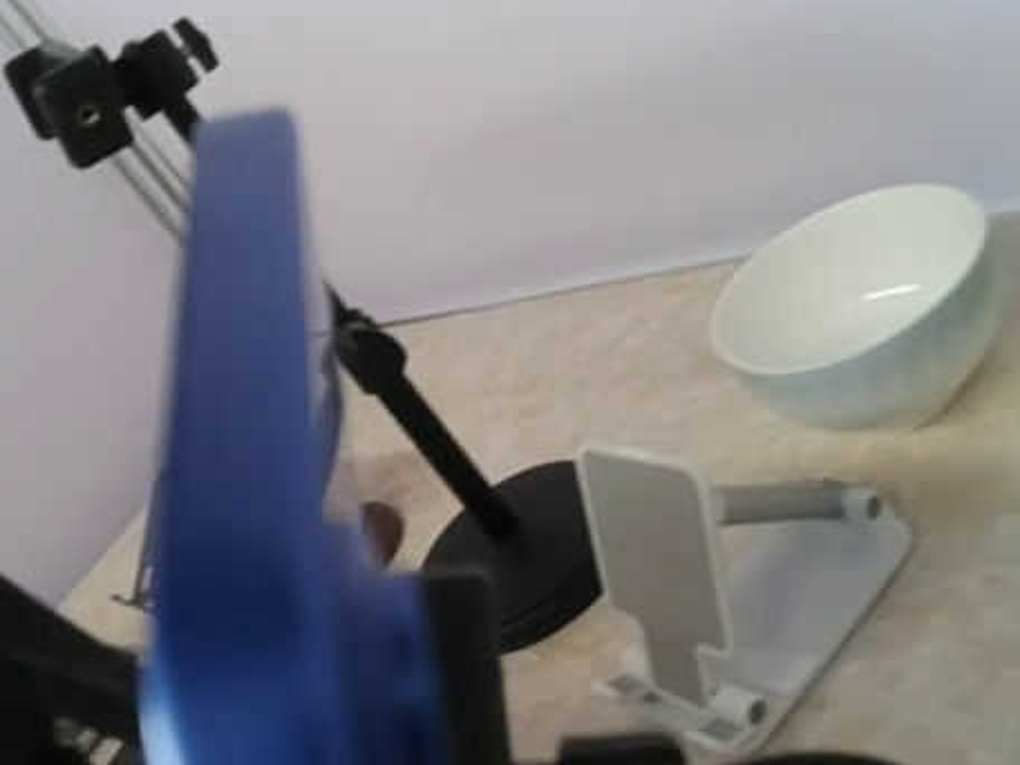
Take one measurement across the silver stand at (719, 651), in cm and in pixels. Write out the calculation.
Real size ≈ 9.2 cm
Endpoints: (704, 750), (747, 485)
Apparent size = sqrt((747 - 704)^2 + (750 - 485)^2) = 268 px
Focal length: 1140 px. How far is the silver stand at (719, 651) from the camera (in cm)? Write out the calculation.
Distance from the camera = focal length * real size / apparent size = 1140 * 9.2 / 268 = 39.1 cm
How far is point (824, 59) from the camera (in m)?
0.528
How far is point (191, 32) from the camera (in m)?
0.411
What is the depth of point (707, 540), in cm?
34.1
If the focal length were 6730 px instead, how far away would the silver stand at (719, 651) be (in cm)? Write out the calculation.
Distance from the camera = focal length * real size / apparent size = 6730 * 9.2 / 268 = 231.0 cm
